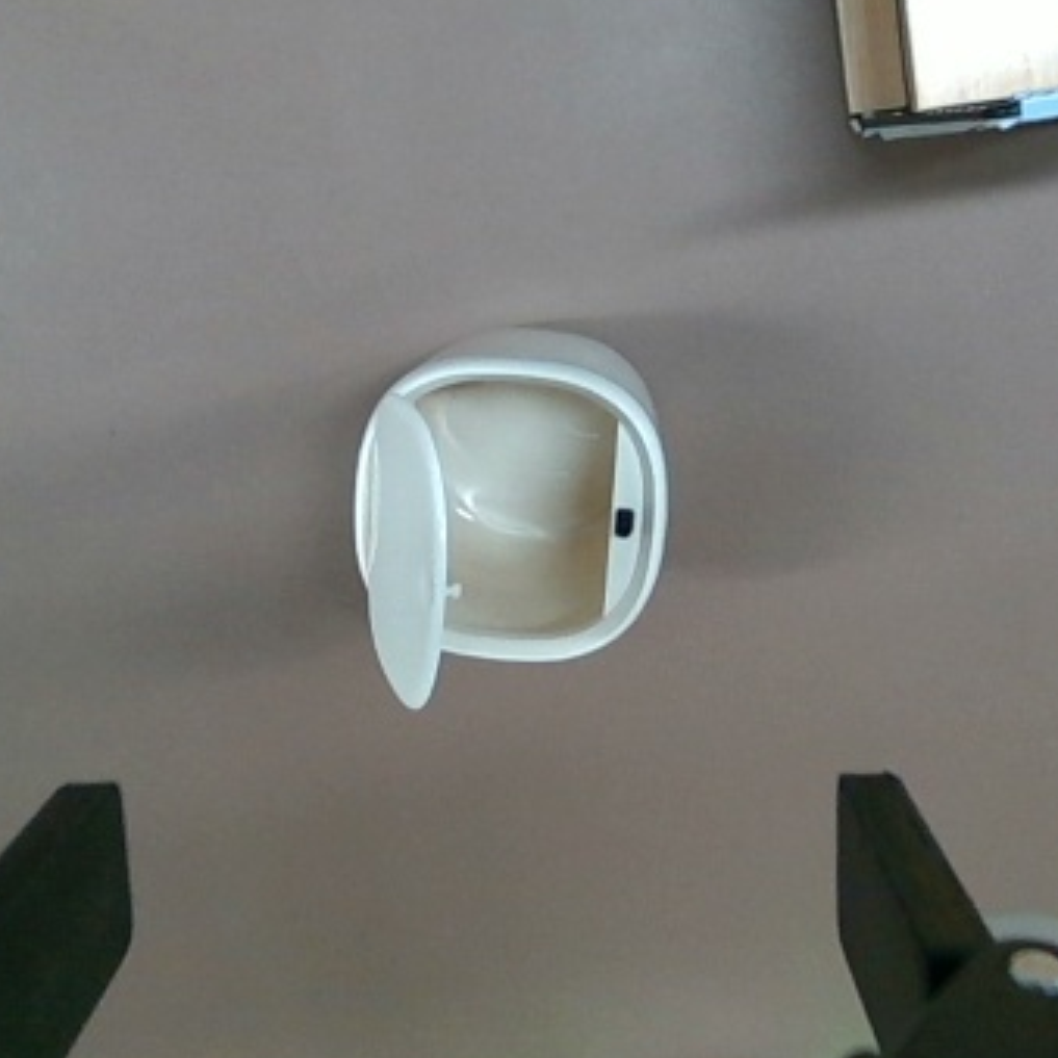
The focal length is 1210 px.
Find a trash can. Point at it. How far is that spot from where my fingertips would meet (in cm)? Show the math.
Where the fingertips would meet: at (493, 765), depth ~ 15.5 cm
Trash can: at (516, 504), depth ~ 61.0 cm
Forward = object depth - fingertip depth = 61.0 - 15.5 = 45.5 cm
Right of the fingertips ~ -1.7 cm
Down from the fingertips ~ 2.4 cm
Straight-line distance = sqrt(forward**2 + right**2 + down**2) = sqrt(45.5**2 + (-1.7)**2 + 2.4**2) = 45.6 cm
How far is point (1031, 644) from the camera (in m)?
0.643
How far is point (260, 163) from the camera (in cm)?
62.6
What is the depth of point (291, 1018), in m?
0.719
